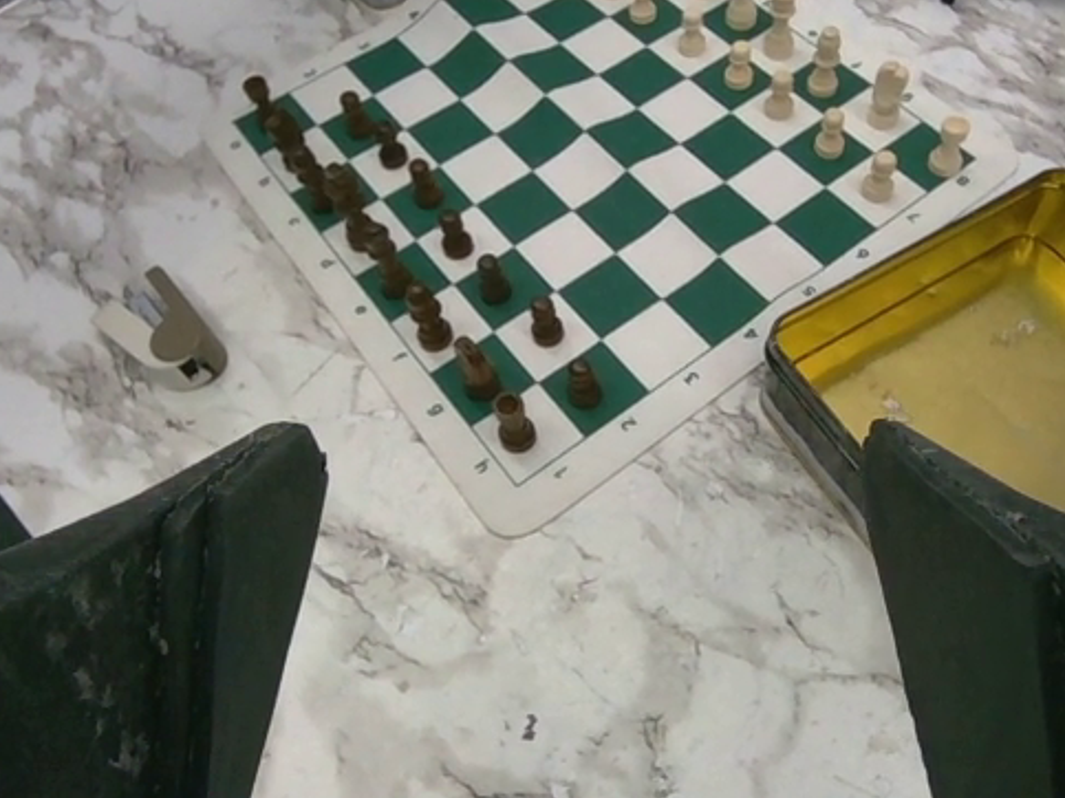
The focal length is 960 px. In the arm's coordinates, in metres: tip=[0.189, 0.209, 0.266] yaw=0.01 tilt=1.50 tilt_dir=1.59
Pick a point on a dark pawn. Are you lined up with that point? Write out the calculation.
Dark pawn: pixel (514, 424)
Spot straight below the gripper: (645, 772)
Error right in the picture ≈ -0.054 m
Error up in the picture ≈ 0.137 m
Picture right, in the arm's axes = (cos(yaw), sin(yaw)) = (cos(0.01), sin(0.01)) = (1.000, 0.010)
Picture up, in the arm's axes = (-sin(yaw), cos(yaw)) = (-0.010, 1.000)
Move = error right × picture right + error up × picture up = -0.054 × (1.000, 0.010) + 0.137 × (-0.010, 1.000) = (-0.055, 0.136) m
Target = tip + move = (0.189, 0.209) + (-0.055, 0.136) = (0.134, 0.345) m
Distance to move = √((-0.055)² + 0.136²) = 0.147 m
Lined up (within 0.02 m)? 0.147 ≥ 0.02, so no
